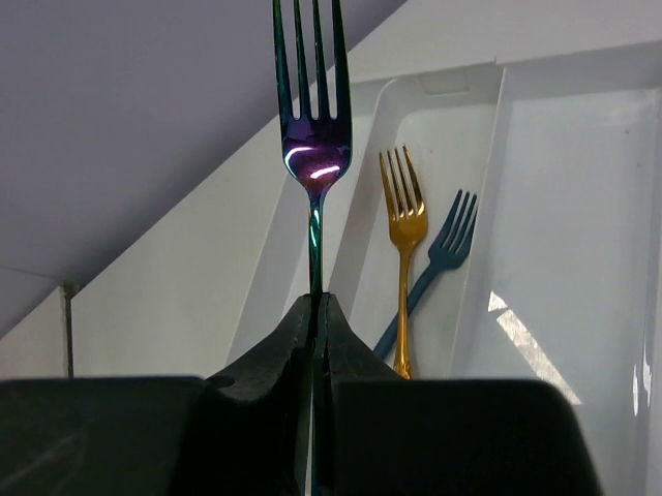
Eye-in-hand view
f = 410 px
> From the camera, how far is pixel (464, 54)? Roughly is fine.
0.31 m, roughly.
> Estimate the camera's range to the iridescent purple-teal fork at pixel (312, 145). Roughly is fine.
Looks like 0.13 m.
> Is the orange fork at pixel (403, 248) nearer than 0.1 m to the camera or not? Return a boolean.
False
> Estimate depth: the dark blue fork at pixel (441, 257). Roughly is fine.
Maybe 0.25 m.
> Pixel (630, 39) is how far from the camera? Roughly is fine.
0.25 m or so.
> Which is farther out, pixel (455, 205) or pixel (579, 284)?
Pixel (455, 205), it's more distant.
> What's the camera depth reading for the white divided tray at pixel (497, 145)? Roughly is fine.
It's about 0.25 m away.
